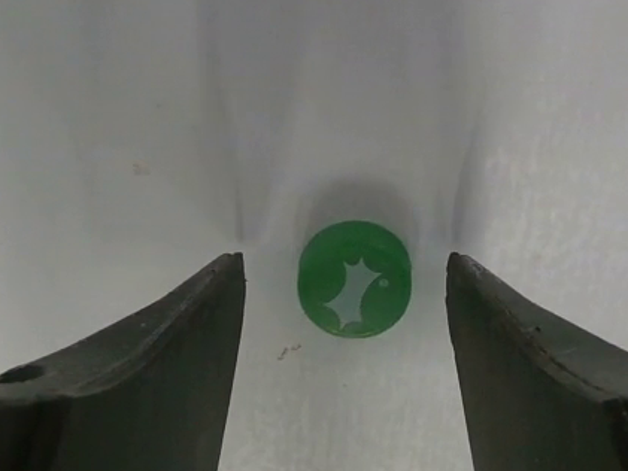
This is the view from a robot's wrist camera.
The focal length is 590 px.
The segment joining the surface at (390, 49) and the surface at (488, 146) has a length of 4 centimeters.
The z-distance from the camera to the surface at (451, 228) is 15 centimeters.
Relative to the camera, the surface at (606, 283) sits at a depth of 16 centimeters.
